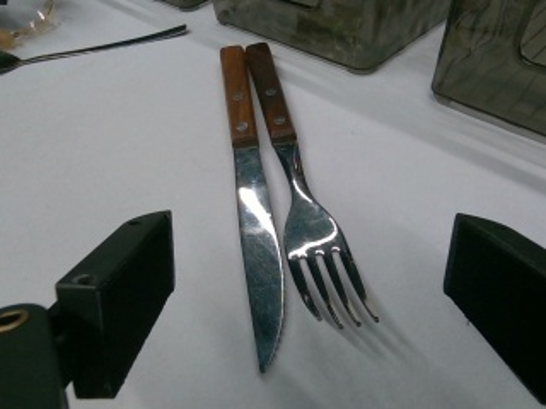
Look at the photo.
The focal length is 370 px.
The estimated depth of pixel (244, 123) from the camera is 7 inches.
Along the camera's viewing axis, the knife located at (258, 230) is 6 inches out.
Measured from the camera, pixel (272, 79) is 8 inches away.
From the viewpoint of this photo, pixel (197, 118) is 8 inches away.
From where the picture was taken, pixel (365, 31) is about 8 inches away.
Along the camera's viewing axis, pixel (103, 75) is 10 inches out.
